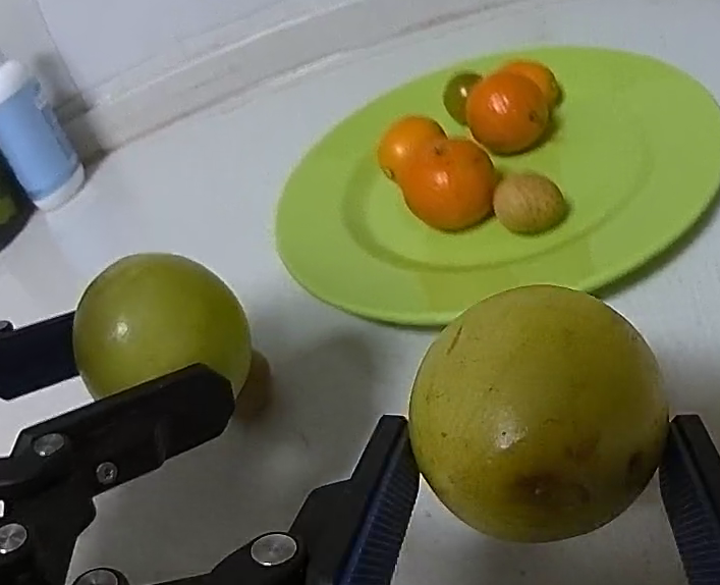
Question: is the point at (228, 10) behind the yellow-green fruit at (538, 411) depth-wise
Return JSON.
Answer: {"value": true}

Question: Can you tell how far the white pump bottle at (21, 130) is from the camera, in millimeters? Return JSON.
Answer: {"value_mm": 473}

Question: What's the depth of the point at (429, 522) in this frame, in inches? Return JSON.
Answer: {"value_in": 7.3}

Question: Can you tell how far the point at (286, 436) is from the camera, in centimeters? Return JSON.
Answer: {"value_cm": 23.4}

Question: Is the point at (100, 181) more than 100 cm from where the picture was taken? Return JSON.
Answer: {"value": false}

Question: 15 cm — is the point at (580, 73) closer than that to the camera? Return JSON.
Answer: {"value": false}

